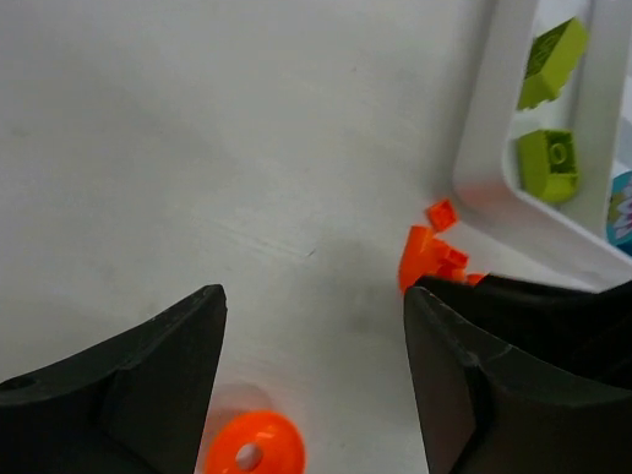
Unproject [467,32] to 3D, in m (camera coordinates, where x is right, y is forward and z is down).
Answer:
(0.102, 0.317, -0.137)

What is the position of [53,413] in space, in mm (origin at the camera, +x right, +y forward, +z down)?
(-32, 59, 22)

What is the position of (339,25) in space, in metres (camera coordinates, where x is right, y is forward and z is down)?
(0.014, 0.275, -0.122)

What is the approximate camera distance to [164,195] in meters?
0.225

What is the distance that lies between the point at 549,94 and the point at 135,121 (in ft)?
0.815

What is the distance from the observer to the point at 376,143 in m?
0.277

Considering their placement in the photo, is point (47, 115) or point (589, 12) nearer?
point (47, 115)

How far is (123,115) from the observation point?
0.725ft

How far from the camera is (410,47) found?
0.968 feet

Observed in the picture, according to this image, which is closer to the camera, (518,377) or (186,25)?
(518,377)

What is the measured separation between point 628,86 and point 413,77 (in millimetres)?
224

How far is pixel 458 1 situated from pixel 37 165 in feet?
0.891

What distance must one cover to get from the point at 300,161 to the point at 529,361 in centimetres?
18.7

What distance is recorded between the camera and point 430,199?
0.948ft

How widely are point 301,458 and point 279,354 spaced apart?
49 mm

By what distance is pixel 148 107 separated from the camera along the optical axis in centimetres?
22.6

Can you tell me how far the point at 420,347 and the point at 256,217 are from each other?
0.139 metres

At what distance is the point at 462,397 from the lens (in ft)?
0.275

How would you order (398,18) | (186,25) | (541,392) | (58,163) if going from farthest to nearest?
(398,18), (186,25), (58,163), (541,392)

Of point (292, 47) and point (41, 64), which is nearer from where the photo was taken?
point (41, 64)

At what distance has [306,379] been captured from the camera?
0.802 ft

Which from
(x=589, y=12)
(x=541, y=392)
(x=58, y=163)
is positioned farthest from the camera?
(x=589, y=12)

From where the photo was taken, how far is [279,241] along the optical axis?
9.68 inches
